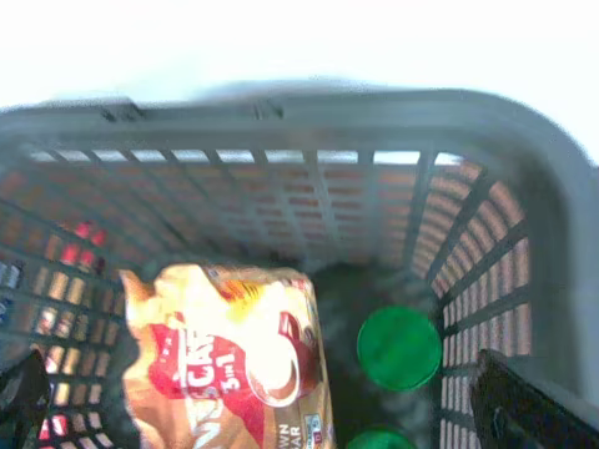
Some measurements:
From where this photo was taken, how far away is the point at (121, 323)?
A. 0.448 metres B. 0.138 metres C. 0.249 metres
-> A
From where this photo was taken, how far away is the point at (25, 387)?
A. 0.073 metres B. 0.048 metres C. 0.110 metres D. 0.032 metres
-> A
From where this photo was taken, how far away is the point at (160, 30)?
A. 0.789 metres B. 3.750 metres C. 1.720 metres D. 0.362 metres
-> D
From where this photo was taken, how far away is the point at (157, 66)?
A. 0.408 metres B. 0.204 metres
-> A
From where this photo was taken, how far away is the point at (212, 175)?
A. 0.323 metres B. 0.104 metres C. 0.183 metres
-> A
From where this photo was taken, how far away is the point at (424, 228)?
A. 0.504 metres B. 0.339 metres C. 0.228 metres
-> B
